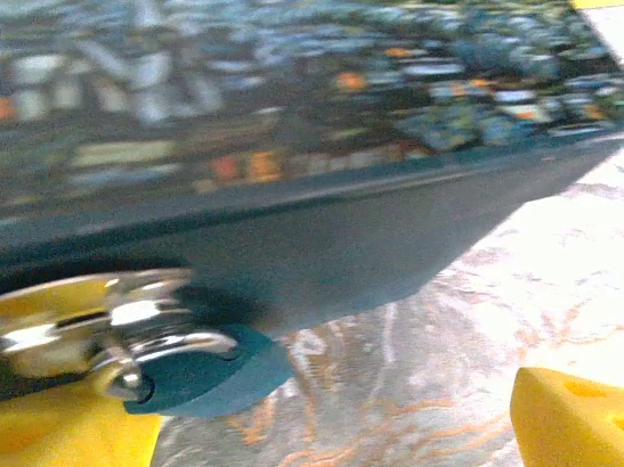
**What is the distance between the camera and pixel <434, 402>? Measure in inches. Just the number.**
4.5

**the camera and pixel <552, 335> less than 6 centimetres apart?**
No

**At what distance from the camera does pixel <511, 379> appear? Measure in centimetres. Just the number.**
12.3

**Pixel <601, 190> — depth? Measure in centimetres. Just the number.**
16.8

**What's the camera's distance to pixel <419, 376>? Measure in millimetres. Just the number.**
117

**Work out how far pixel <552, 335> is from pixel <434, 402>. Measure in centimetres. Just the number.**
4.7

